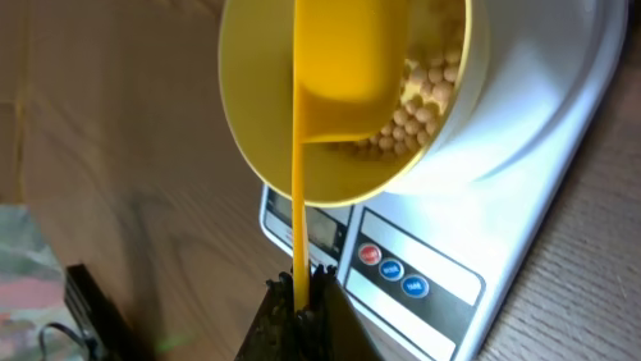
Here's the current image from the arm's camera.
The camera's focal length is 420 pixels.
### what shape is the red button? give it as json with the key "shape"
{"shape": "round"}

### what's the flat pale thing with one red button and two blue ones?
a digital scale

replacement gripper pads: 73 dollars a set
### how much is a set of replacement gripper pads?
73 dollars

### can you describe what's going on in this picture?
a yellow tool is held over a bowl with a yellow inside that has small, round, tan beans in it. the bowl is sitting on a digital scale on a brown surface. there's some blurry stuff off to the left, including something black with a cable.

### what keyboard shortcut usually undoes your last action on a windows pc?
ctrl+z

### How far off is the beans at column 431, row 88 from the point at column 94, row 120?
Approximately 19.1 inches.

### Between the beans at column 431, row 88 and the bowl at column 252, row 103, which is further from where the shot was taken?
The bowl.

